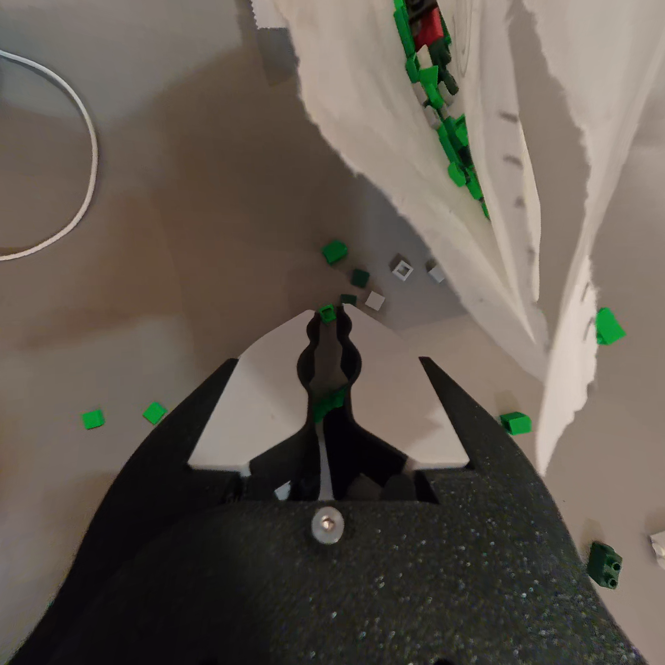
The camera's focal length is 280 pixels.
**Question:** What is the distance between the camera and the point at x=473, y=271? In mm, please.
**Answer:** Looks like 46 mm.

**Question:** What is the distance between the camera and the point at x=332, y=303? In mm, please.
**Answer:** Looks like 146 mm.

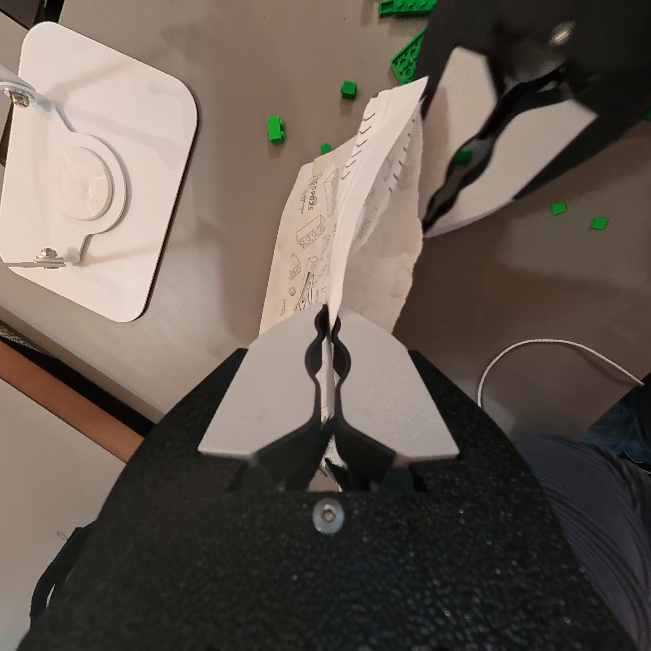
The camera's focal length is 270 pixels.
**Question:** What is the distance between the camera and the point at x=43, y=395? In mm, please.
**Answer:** Looks like 264 mm.

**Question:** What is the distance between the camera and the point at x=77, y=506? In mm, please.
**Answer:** Looks like 276 mm.

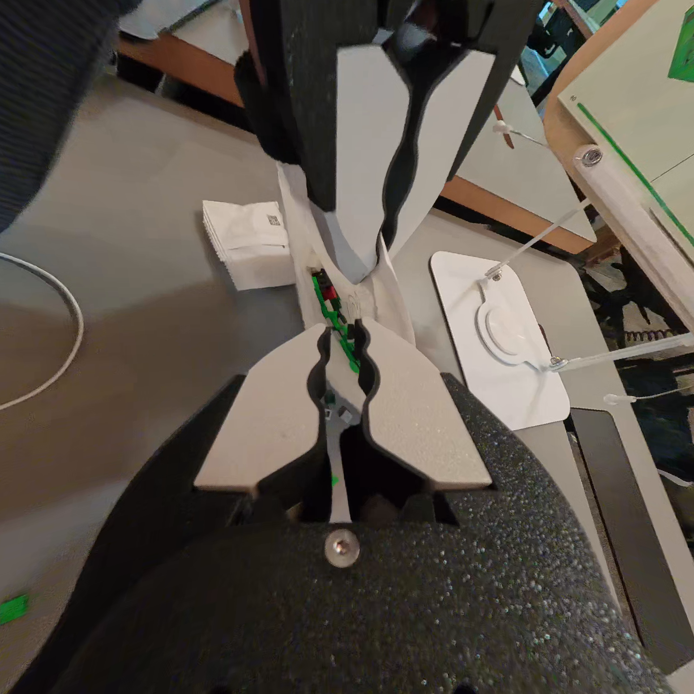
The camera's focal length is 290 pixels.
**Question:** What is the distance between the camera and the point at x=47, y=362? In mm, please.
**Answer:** Looks like 172 mm.

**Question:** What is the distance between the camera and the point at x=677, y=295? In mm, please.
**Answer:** Looks like 216 mm.

